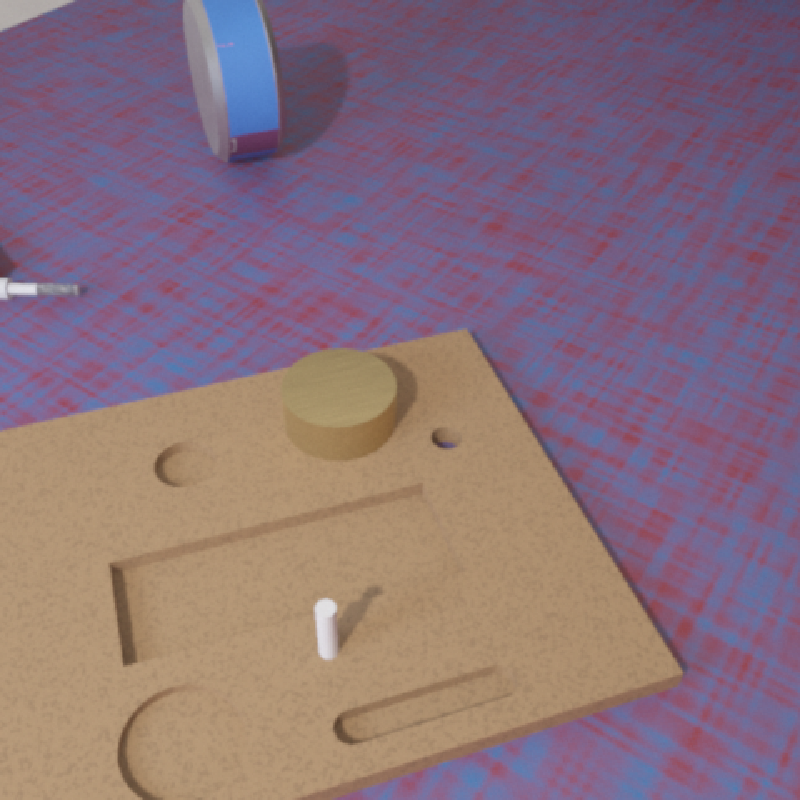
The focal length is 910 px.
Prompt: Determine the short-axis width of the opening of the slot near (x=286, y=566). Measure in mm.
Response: 39

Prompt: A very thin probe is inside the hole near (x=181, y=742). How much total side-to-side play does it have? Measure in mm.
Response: 35

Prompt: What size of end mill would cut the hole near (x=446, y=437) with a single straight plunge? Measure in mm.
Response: 11

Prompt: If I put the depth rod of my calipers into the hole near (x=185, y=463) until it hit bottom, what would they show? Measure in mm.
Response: 5

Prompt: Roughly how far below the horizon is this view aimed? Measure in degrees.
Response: 44

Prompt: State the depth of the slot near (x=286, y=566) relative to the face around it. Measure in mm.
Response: 6

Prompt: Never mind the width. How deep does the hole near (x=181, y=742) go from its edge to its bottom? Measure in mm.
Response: 4

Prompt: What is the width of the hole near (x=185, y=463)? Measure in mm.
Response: 22

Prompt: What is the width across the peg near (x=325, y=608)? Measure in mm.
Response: 6

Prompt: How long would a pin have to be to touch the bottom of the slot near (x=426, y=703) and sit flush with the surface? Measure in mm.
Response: 5

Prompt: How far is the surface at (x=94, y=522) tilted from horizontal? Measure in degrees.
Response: 0

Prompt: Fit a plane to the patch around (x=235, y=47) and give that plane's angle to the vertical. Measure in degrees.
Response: 40

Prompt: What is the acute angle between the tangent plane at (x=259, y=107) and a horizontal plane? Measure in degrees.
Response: 89

